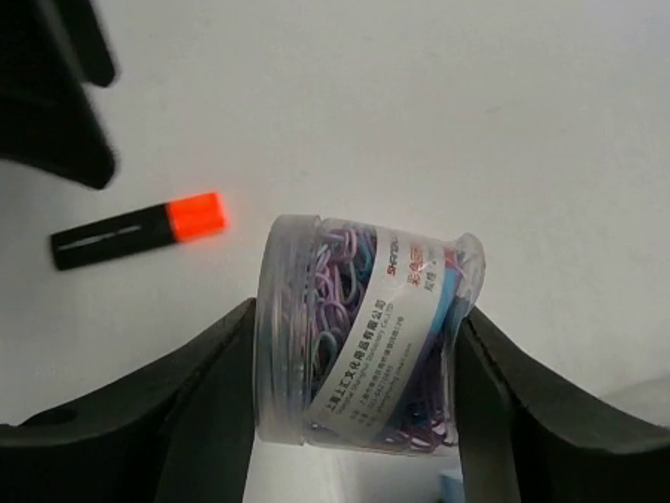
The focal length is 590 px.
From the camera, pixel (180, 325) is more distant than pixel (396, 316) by twenty-four centimetres.
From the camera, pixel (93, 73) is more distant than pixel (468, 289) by fifteen centimetres.
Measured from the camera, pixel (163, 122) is forty-one centimetres away.
